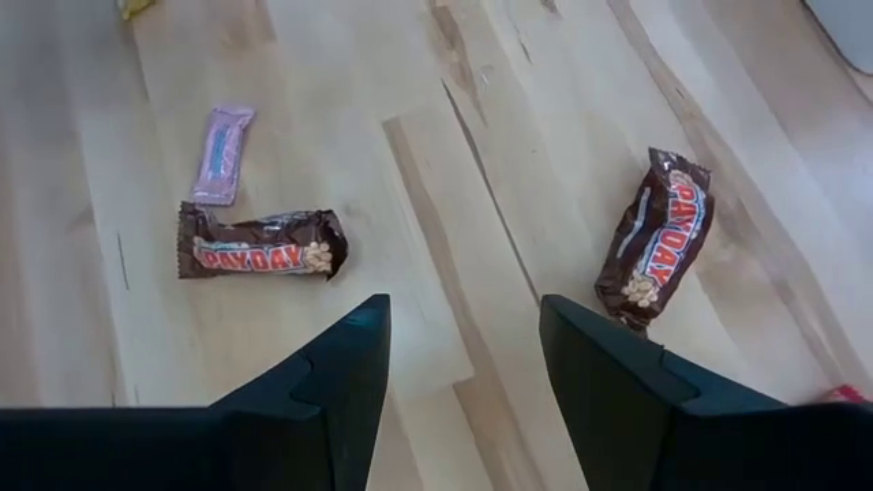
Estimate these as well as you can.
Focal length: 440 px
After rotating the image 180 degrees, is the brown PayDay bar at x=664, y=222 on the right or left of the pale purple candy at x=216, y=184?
Left
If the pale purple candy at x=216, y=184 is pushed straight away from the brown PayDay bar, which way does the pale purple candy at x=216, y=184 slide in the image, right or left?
Left
